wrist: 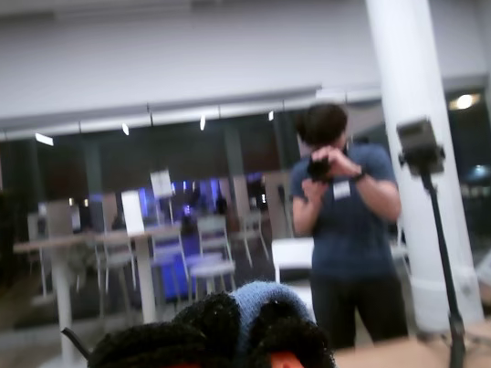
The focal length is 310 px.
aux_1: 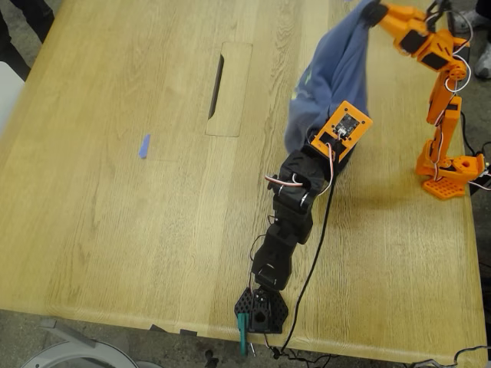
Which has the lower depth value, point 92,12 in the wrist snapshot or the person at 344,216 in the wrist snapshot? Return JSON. {"result": "person at 344,216 in the wrist snapshot"}
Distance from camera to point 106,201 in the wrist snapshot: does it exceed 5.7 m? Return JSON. {"result": false}
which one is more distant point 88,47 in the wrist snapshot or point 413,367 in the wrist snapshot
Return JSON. {"result": "point 88,47 in the wrist snapshot"}
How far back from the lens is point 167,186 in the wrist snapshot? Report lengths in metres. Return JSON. {"result_m": 3.28}
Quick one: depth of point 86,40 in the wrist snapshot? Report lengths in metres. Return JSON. {"result_m": 2.85}
